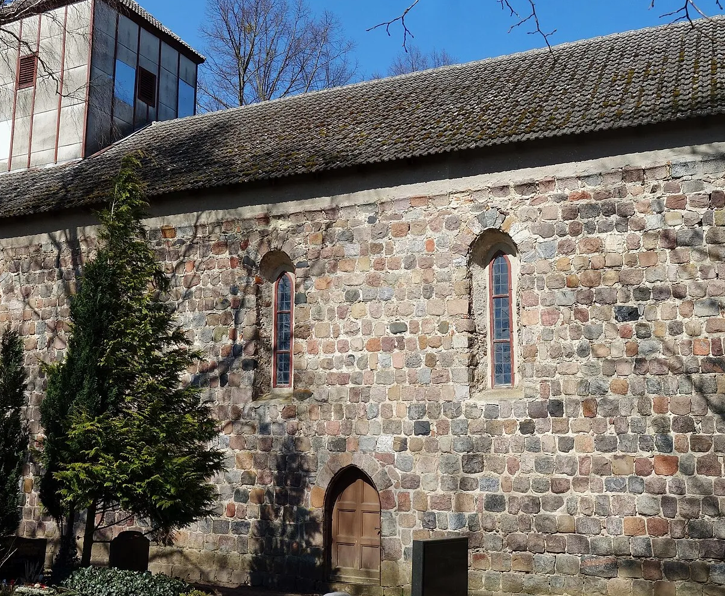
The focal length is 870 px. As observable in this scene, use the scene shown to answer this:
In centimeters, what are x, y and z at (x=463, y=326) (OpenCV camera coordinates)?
(164, 46, 1452)

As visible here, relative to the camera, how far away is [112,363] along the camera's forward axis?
1362 centimetres

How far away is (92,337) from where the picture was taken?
13.8m

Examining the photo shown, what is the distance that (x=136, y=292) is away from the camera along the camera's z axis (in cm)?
1419

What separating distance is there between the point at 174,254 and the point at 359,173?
4.31 m

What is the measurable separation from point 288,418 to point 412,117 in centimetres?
636

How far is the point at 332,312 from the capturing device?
51.0 ft

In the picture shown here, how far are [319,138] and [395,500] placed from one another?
7292mm

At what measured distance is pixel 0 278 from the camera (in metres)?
18.9

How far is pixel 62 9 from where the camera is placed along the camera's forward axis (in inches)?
878

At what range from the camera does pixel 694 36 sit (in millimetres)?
17347

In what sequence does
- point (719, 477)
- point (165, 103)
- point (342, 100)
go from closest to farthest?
point (719, 477) → point (342, 100) → point (165, 103)

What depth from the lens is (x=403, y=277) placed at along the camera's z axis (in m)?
15.1

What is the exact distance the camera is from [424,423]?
571 inches

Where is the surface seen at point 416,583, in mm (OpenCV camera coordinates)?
(644, 3516, 10992)

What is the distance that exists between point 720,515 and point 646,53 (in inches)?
355

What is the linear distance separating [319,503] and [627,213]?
692 cm

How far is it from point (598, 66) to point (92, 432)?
1160cm

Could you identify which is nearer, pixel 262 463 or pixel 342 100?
pixel 262 463

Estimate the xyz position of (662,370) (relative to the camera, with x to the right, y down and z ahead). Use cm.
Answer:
(437, 105, 1320)

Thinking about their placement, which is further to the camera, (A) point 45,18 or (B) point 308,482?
(A) point 45,18

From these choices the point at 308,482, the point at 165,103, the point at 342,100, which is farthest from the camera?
the point at 165,103

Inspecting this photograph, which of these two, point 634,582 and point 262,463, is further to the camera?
point 262,463
